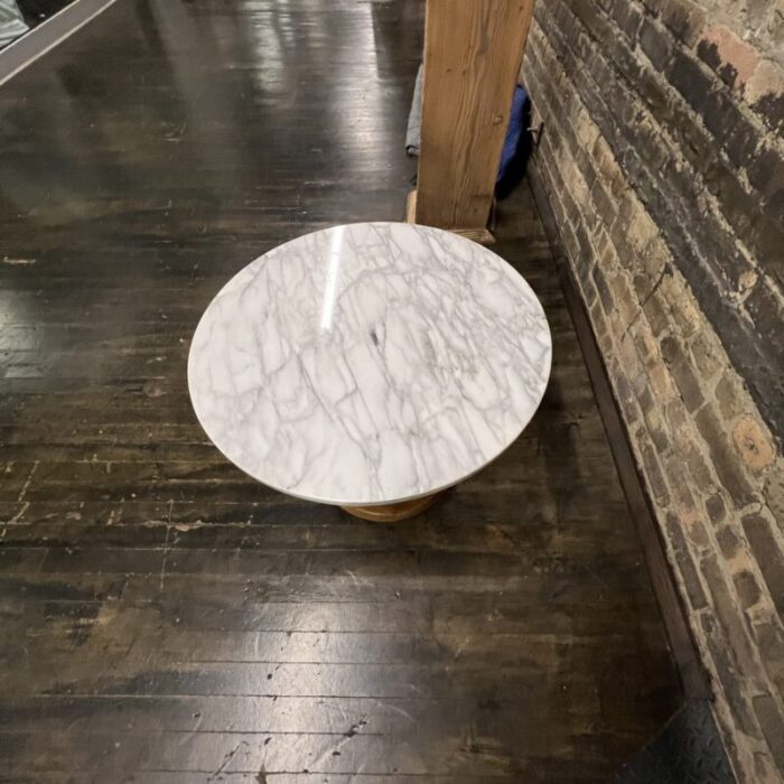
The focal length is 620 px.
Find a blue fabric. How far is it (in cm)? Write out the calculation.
Pixel: (515, 145)
Endpoints: (503, 197), (524, 89)
Size in the image = √((524 − 503)² + (197 − 89)²) = 110 px
Real size ≈ 43.0 cm
Distance = focal length × real size / size in the image = 620 × 43.0 / 110 = 242.4 cm
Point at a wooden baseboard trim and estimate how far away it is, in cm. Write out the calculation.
Pixel: (626, 472)
Endpoints: (532, 176), (702, 696)
Size in the image = √((702 − 532)² + (696 − 176)²) = 547 px
Real size ≈ 138.3 cm
Distance = focal length × real size / size in the image = 620 × 138.3 / 547 = 156.8 cm
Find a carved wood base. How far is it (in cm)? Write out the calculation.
Pixel: (392, 510)
Endpoints: (344, 511), (440, 495)
Size in the image = √((440 − 344)² + (511 − 495)²) = 97 px
Real size ≈ 25.0 cm
Distance = focal length × real size / size in the image = 620 × 25.0 / 97 = 159.8 cm
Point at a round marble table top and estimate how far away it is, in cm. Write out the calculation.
Pixel: (370, 364)
Endpoints: (188, 384), (548, 337)
Size in the image = √((548 − 188)² + (384 − 337)²) = 363 px
Real size ≈ 77.6 cm
Distance = focal length × real size / size in the image = 620 × 77.6 / 363 = 132.5 cm
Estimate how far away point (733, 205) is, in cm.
122.3
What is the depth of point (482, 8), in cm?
164.5
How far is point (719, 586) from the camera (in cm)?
129.3
